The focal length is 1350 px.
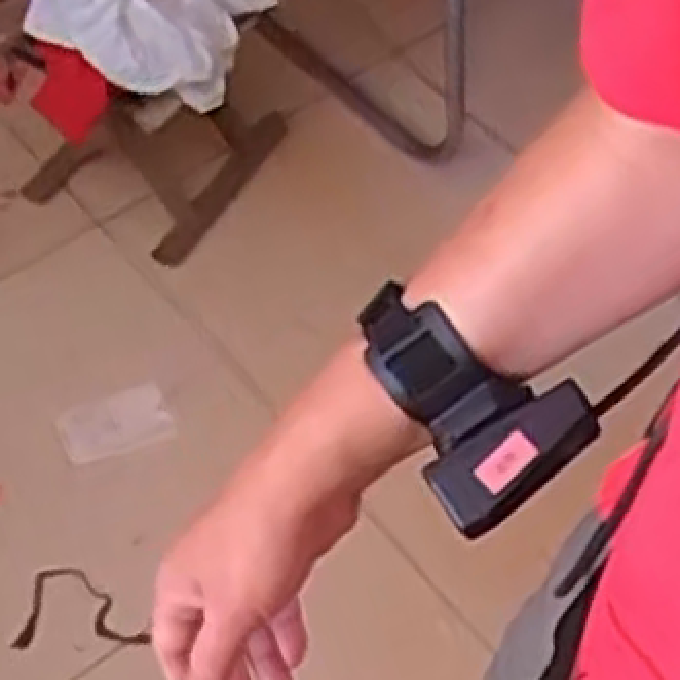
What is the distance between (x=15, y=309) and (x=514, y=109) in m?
0.680

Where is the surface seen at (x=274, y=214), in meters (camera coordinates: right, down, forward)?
(-0.087, -0.163, 1.785)

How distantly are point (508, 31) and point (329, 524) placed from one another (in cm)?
125.1

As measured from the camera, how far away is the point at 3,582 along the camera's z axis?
140.1 centimetres

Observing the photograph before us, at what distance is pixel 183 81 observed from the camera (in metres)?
1.446

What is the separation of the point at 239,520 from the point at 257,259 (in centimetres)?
121.8

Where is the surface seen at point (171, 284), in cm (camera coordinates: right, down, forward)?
(-20.7, -6.8, 165.9)

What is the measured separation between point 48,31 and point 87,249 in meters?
0.302

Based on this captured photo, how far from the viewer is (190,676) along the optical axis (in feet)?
1.902

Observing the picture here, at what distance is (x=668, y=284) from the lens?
52.9 cm

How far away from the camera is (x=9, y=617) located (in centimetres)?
139.2

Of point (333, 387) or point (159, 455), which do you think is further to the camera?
point (159, 455)

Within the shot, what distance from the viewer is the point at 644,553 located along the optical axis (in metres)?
0.346

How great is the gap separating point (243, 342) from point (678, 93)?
1.289m

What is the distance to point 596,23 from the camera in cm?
39.0

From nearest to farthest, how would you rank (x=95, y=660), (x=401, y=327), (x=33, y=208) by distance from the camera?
1. (x=401, y=327)
2. (x=95, y=660)
3. (x=33, y=208)

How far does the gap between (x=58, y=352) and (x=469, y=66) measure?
0.613 meters

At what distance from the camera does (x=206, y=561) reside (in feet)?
1.855

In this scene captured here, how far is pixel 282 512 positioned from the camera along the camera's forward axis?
0.550 m

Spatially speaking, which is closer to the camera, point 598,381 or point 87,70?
point 598,381

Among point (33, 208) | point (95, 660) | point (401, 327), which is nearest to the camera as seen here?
point (401, 327)

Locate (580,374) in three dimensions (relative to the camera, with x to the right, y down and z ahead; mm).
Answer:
(96, 14, 551)
